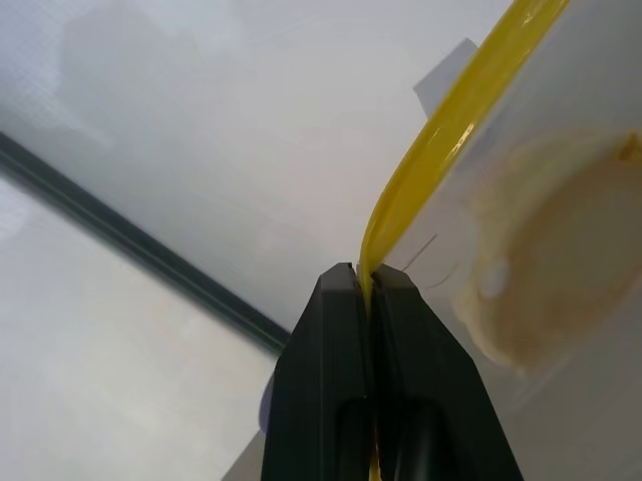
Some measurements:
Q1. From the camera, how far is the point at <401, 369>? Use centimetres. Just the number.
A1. 6.5

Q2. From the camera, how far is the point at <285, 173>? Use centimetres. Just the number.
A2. 75.2

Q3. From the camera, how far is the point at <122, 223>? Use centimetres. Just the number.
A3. 75.7

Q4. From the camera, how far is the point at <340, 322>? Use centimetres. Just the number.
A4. 7.2

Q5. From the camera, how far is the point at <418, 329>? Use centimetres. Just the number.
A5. 7.2

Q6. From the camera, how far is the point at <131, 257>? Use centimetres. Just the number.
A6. 74.8

